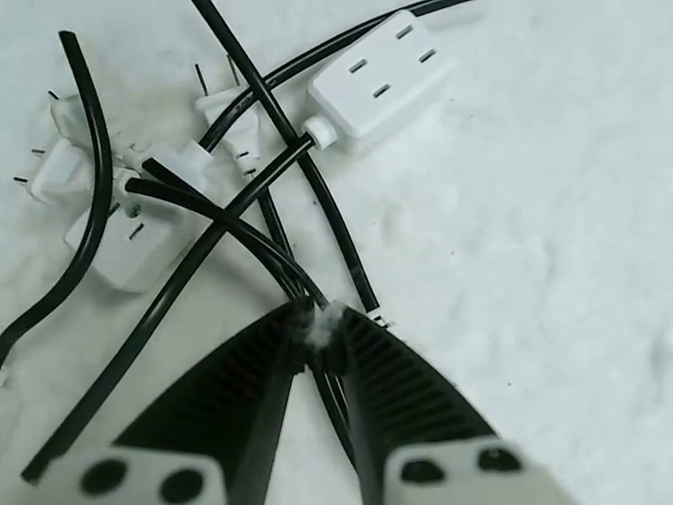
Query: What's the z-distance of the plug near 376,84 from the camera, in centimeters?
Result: about 16.3 cm
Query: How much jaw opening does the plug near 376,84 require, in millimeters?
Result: about 32 mm
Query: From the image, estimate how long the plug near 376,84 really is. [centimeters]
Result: about 5.5 cm
